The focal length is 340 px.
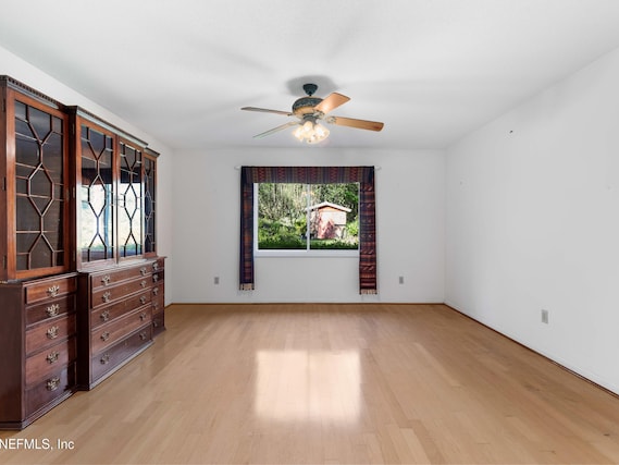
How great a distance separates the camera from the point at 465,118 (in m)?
3.92

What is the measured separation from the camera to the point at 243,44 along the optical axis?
231cm

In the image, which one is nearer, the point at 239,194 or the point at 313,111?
the point at 313,111

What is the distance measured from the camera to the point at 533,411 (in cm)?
221

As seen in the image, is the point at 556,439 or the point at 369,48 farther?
the point at 369,48

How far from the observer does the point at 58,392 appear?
2.26 meters

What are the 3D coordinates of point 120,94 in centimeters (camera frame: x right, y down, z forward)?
(-176, -129, 317)

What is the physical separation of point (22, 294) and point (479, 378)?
3172 mm

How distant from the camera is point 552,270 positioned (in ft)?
10.1

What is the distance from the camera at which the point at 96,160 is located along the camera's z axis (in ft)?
8.92

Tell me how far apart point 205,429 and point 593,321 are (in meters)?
2.88

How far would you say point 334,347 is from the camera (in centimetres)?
338

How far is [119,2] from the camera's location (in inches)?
74.8

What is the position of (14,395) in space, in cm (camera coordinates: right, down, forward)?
(-171, 95, 196)

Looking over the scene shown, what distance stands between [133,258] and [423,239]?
4.07 meters

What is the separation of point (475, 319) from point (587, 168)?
233 cm

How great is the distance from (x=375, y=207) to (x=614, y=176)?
3071mm

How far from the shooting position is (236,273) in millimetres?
5274

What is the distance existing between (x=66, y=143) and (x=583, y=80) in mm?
3966

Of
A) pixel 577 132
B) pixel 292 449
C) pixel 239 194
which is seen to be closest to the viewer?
pixel 292 449

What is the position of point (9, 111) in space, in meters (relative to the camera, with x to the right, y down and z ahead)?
(-1.75, -0.70, 1.97)

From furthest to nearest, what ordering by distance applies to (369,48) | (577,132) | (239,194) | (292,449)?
(239,194), (577,132), (369,48), (292,449)

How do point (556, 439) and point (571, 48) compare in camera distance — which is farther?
point (571, 48)
